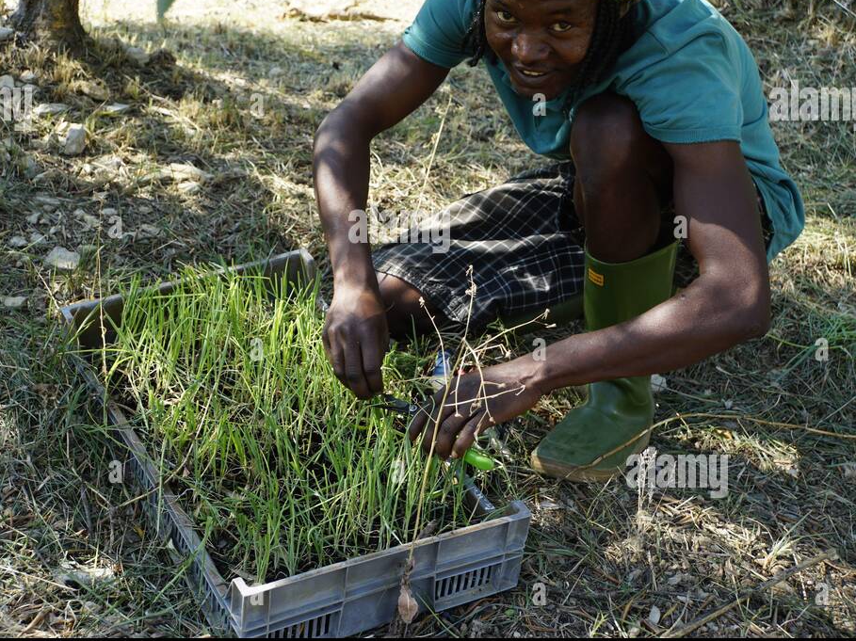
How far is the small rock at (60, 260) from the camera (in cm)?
271.9
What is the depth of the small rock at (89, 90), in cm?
333.8
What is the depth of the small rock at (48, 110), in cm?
318.4
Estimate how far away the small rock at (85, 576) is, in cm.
202.9
